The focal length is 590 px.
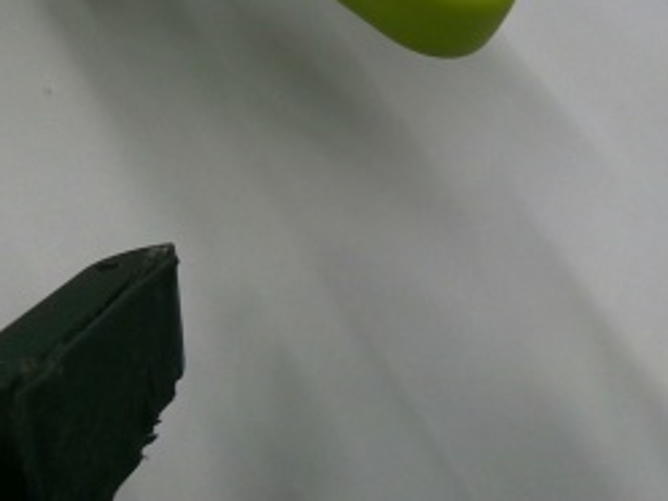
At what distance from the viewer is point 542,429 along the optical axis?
14.7 centimetres

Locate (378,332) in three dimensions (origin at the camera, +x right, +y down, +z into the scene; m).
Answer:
(0.012, 0.021, 0.150)

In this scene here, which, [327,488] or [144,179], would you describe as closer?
[327,488]

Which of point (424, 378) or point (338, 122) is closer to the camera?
point (424, 378)

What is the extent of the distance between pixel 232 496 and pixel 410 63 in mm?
140

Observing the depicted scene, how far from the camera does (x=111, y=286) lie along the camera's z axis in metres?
0.07

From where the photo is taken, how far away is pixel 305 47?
18.7 centimetres

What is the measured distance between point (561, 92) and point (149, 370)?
17.6cm

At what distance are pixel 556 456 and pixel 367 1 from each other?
0.383 ft

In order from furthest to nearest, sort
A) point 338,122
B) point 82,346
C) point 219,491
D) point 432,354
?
point 338,122, point 432,354, point 219,491, point 82,346

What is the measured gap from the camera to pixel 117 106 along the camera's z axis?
165 millimetres

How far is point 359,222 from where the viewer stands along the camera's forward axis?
6.43 inches

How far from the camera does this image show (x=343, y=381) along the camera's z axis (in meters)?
0.14

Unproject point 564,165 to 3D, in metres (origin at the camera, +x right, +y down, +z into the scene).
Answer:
(0.077, -0.028, 0.187)

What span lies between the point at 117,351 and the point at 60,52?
12.9cm

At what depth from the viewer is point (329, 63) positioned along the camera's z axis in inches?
7.32

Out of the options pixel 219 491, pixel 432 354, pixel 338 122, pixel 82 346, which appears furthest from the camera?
pixel 338 122

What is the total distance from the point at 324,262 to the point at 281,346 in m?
0.03

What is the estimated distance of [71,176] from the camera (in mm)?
154

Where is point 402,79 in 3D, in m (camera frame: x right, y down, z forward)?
(0.023, -0.056, 0.189)

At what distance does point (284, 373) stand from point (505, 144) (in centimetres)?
10.2

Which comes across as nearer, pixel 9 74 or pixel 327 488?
pixel 327 488

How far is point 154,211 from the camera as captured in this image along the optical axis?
154 millimetres
